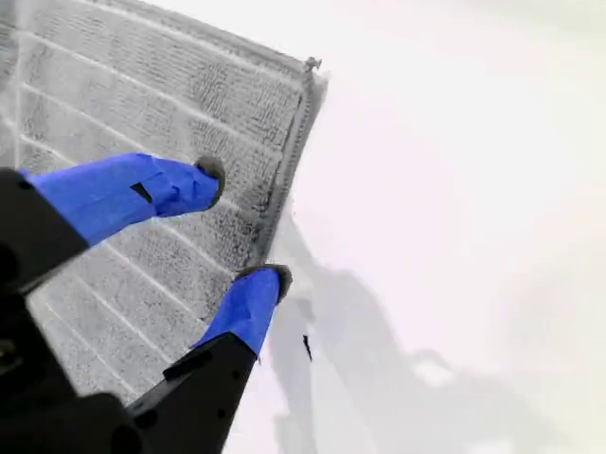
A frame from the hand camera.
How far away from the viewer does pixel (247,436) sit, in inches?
6.3
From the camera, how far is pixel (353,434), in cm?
14.1
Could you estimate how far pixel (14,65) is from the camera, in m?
0.221
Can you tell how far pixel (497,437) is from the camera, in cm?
12.2
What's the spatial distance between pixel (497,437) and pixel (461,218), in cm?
6.3
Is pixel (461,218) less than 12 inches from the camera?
Yes.
